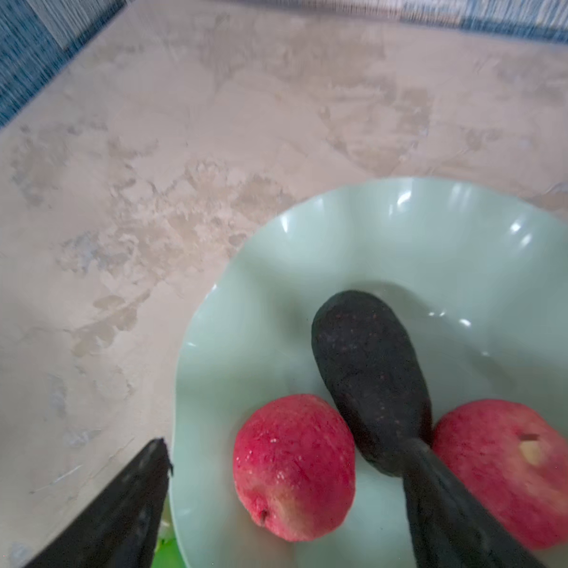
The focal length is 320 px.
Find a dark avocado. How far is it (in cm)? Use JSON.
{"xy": [364, 351], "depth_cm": 15.9}
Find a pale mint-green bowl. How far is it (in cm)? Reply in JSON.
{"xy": [531, 320], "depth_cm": 16.4}
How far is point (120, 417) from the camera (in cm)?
22.7
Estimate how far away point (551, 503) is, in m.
0.125
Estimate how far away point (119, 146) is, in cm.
34.6
